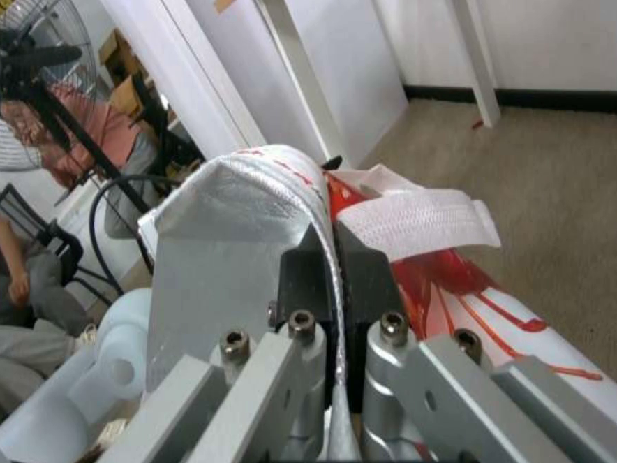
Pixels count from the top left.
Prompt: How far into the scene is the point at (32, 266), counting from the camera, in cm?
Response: Looks like 159.9 cm.

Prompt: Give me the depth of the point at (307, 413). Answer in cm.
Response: 9.3 cm, roughly.

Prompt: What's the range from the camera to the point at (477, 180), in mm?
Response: The camera is 1038 mm from the point at (477, 180).

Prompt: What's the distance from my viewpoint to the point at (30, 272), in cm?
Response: Estimated at 155.8 cm.

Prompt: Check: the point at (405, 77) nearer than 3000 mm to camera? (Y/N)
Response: Y

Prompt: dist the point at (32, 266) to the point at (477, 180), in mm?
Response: Approximately 1960 mm.

